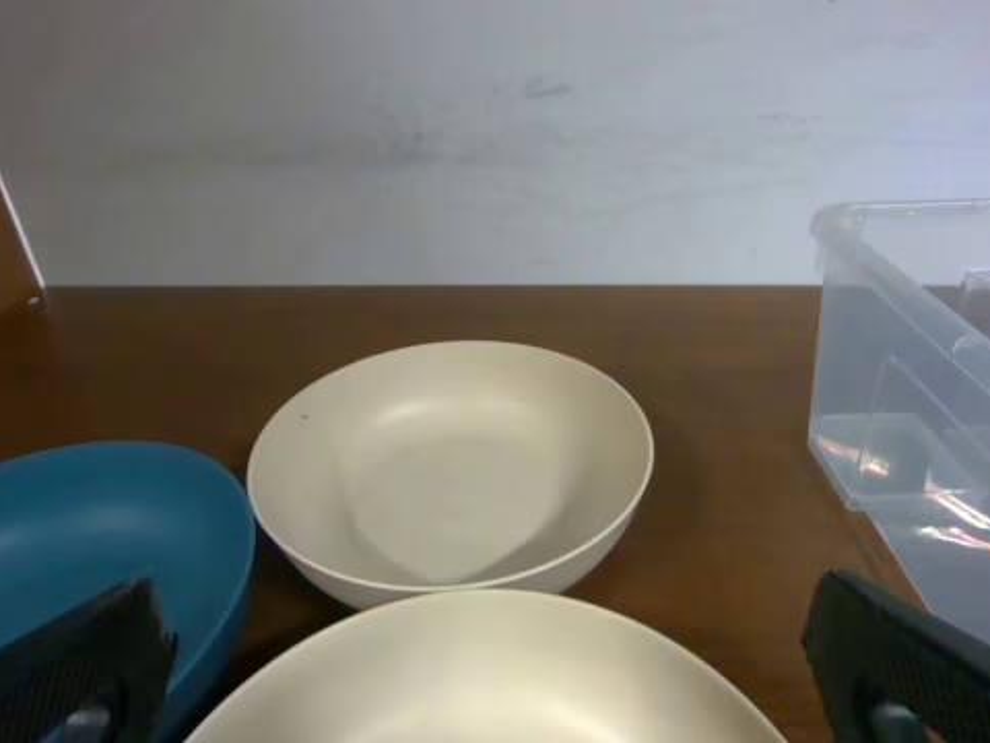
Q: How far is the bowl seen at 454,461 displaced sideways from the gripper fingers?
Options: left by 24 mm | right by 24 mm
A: left by 24 mm
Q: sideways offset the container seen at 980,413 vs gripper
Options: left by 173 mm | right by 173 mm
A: right by 173 mm
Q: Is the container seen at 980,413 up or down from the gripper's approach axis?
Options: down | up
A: down
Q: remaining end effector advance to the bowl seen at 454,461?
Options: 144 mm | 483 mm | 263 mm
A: 263 mm
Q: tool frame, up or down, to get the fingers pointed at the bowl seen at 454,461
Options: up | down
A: down
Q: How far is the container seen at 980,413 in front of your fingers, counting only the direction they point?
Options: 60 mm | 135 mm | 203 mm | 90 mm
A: 135 mm
